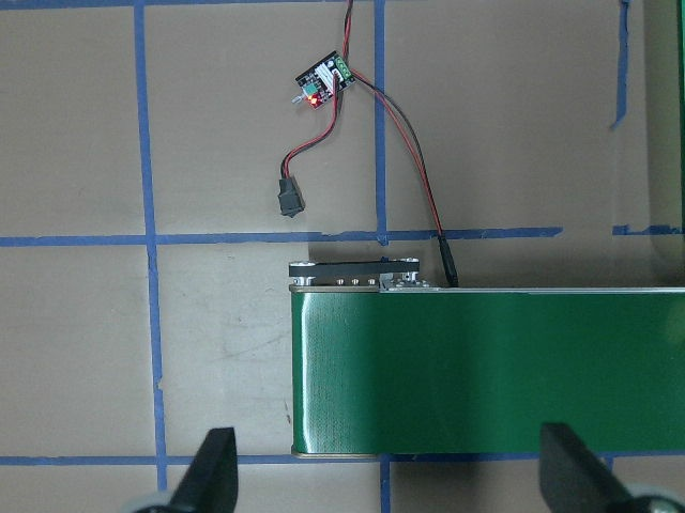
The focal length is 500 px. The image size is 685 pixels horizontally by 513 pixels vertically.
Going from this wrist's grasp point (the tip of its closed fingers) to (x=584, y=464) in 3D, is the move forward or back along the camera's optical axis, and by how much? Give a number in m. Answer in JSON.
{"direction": "back", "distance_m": 0.041}

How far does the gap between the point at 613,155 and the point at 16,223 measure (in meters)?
0.618

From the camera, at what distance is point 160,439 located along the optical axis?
1.750 feet

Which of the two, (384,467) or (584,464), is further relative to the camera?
(384,467)

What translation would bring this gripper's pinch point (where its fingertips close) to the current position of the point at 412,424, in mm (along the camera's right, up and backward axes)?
(48, -93, -289)

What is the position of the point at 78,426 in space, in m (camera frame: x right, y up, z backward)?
(-0.287, -0.181, -0.532)

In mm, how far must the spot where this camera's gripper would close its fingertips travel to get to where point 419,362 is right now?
292

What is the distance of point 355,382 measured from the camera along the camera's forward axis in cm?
44.7

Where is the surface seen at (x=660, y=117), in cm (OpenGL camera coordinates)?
(31.9, 14.3, -49.9)

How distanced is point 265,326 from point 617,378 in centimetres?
33.9

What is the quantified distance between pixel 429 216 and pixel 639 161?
0.219 m

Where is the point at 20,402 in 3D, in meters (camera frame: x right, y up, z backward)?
(-0.348, -0.155, -0.530)

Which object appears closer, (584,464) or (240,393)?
(584,464)

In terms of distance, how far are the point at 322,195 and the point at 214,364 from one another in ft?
0.698

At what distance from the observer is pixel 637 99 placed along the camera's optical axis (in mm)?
498

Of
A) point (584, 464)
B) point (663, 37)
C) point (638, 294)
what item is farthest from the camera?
point (663, 37)

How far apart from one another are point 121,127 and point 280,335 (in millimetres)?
268

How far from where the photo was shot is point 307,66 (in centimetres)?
49.8

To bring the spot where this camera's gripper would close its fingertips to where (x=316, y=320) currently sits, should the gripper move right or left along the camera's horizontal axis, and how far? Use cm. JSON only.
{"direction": "left", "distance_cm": 3.8}

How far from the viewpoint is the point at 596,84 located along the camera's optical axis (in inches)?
19.58

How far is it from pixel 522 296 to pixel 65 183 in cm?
46.4

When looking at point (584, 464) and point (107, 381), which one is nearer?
point (584, 464)

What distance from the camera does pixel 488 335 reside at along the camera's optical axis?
44.4 cm

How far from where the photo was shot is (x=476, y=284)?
1.694 ft

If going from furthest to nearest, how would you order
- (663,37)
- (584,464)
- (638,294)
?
(663,37), (638,294), (584,464)

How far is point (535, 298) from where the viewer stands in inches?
17.38

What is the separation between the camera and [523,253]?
513mm
